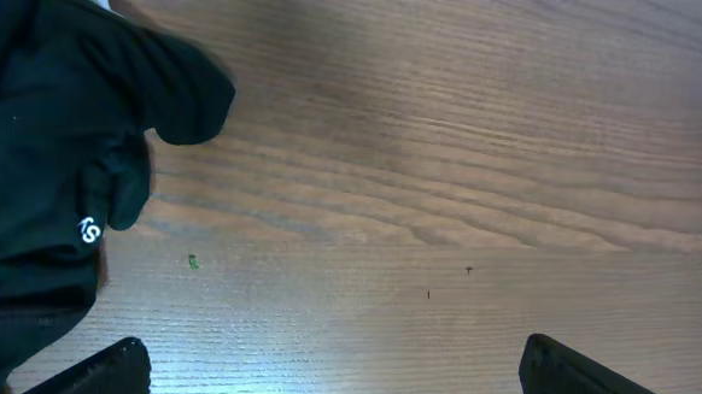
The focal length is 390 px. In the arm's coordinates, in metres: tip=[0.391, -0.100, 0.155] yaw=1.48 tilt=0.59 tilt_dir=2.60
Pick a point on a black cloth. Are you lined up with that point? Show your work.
Black cloth: at (63, 78)
Spot straight below the gripper: (253, 285)
Gap right in the image ≈ -0.093 m
Gap up in the image ≈ 0.098 m
Image right, in the arm's axes = (cos(yaw), sin(yaw)) = (cos(1.48), sin(1.48)) = (0.091, 0.996)
Image up, in the arm's axes = (-sin(yaw), cos(yaw)) = (-0.996, 0.091)
Move = gap right × image right + gap up × image up = -0.093 × (0.091, 0.996) + 0.098 × (-0.996, 0.091) = (-0.106, -0.084) m
New position = tip + move = (0.391, -0.100) + (-0.106, -0.084) = (0.285, -0.184) m
Distance to move = √((-0.106)² + (-0.084)²) = 0.135 m
Lined up (within 0.02 m)? 0.135 ≥ 0.02, so no
